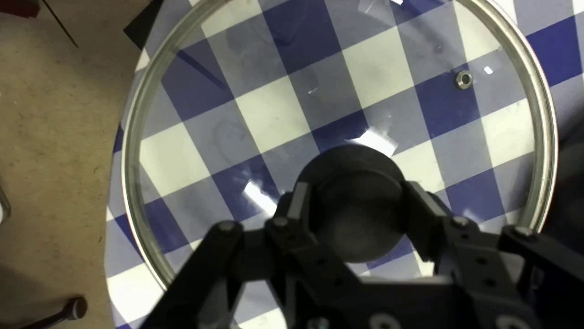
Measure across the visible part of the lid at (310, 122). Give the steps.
Physical span: about 23.4 cm
Endpoints: (122, 153), (546, 84)
Span in pixels = sqrt((546 - 122)^2 + (153 - 84)^2) = 430 px
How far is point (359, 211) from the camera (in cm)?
14.8
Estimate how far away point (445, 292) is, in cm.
9.3
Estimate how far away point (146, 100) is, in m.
0.182
